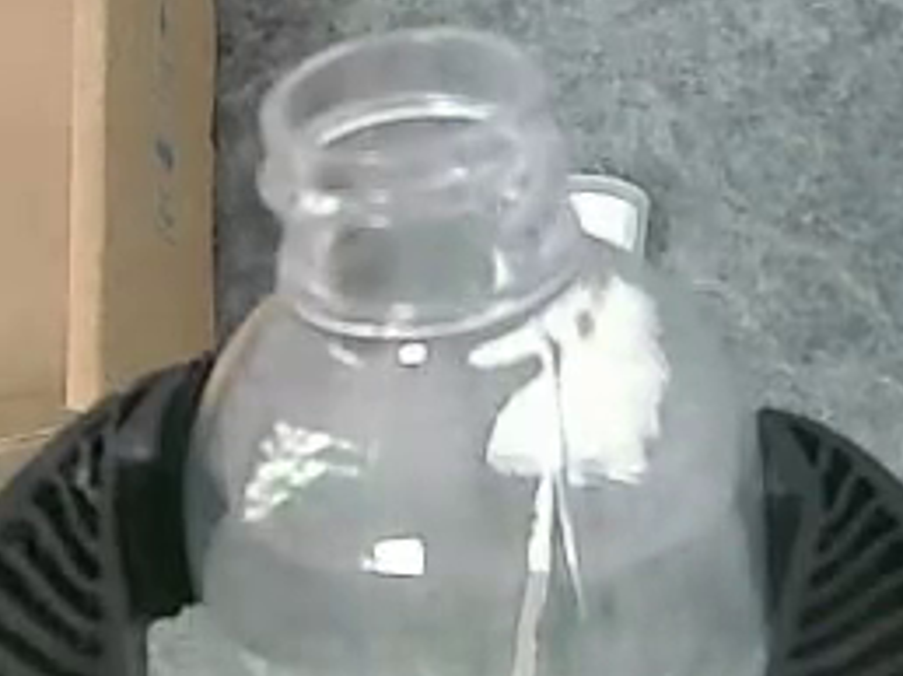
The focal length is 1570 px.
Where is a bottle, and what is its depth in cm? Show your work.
Location: (477, 471)
Edge pixels: (204, 527), (757, 527)
Apparent size = 757 - 204 = 553 px
True size ≈ 4.2 cm
Distance from the camera = focal length * true size / apparent size = 1570 * 4.2 / 553 = 11.9 cm
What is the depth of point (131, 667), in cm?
10.3
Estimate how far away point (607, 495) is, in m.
0.12
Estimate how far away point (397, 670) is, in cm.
12.1
